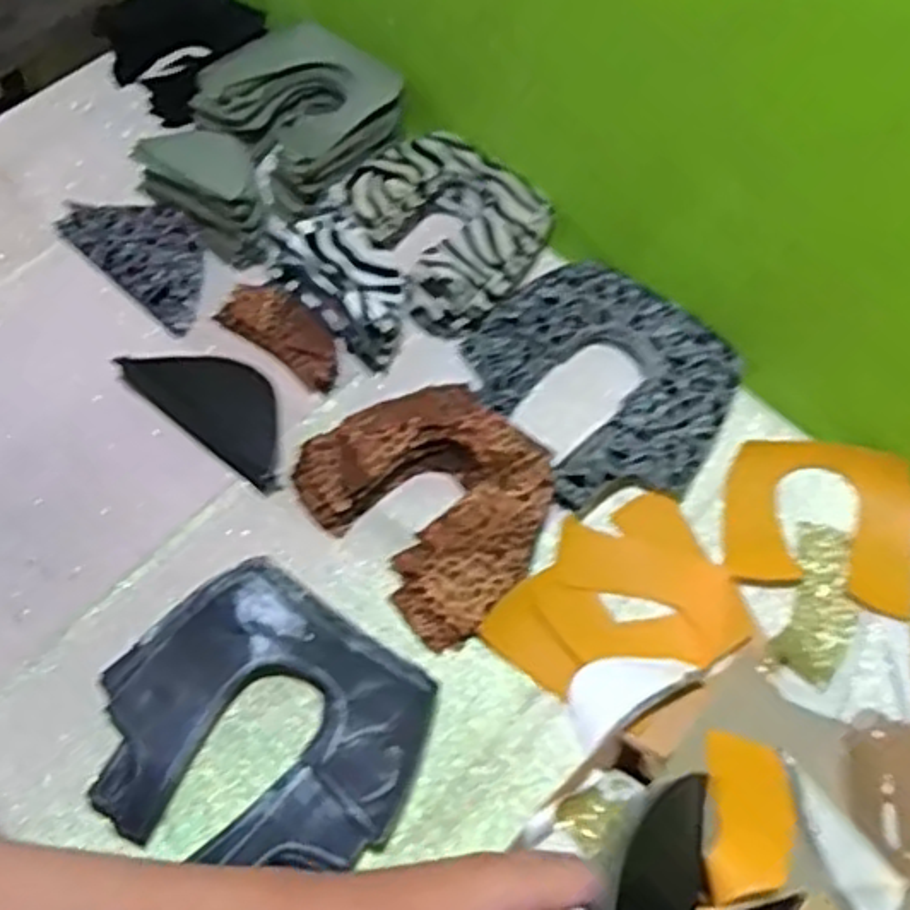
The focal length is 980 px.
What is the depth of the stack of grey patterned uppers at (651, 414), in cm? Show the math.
Opposite edges: (534, 278), (687, 490)
True size: about 19.6 cm
Size in pixels = sqrt((687 - 534)^2 + (490 - 278)^2) = 261 px
Distance = focal length * true size / size in pixels = 980 * 19.6 / 261 = 73.6 cm
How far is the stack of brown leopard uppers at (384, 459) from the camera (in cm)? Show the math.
Opposite edges: (302, 444), (474, 636)
True size: about 18.0 cm
Size in pixels = sqrt((474 - 302)^2 + (636 - 444)^2) = 258 px
Distance = focal length * true size / size in pixels = 980 * 18.0 / 258 = 68.4 cm
